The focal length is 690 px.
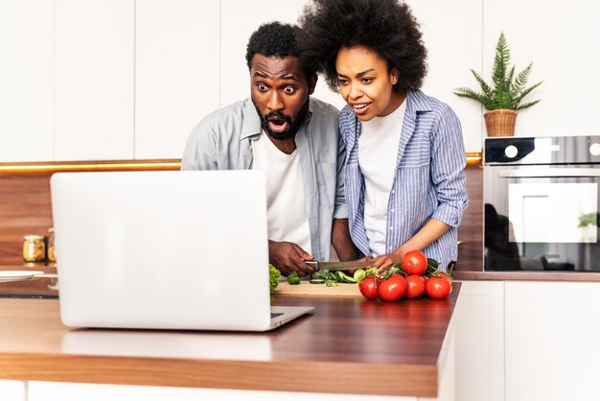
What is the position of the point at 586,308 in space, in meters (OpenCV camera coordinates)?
(1.08, 0.41, 2.61)

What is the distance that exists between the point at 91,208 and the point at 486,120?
2.25 m

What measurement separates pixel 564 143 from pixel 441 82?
58cm

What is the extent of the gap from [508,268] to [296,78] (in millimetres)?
1322

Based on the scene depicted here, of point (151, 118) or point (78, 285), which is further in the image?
point (151, 118)

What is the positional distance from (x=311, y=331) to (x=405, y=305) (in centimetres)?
36

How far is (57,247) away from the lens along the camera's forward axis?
3.25 ft

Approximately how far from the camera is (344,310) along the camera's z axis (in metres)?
1.21

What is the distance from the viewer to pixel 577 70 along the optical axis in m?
2.87

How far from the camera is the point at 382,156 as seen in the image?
196cm

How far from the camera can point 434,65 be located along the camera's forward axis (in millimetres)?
3002

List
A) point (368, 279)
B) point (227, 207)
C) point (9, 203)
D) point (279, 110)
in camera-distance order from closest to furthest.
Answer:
point (227, 207)
point (368, 279)
point (279, 110)
point (9, 203)

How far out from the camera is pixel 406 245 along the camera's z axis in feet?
5.86

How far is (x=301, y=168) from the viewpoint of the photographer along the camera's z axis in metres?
2.12

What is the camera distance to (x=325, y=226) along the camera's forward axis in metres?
2.13

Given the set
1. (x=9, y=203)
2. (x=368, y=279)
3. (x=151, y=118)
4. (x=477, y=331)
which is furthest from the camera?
(x=9, y=203)

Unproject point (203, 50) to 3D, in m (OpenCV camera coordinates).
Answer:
(-0.45, -0.70, 3.23)

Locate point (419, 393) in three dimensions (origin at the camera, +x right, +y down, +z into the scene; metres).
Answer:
(0.12, 0.20, 0.72)

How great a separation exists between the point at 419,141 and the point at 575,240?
1.16 m

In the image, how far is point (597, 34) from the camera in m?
2.86

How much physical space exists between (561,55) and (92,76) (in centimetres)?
214

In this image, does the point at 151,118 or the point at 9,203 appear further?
the point at 9,203

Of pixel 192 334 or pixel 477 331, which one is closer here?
pixel 192 334
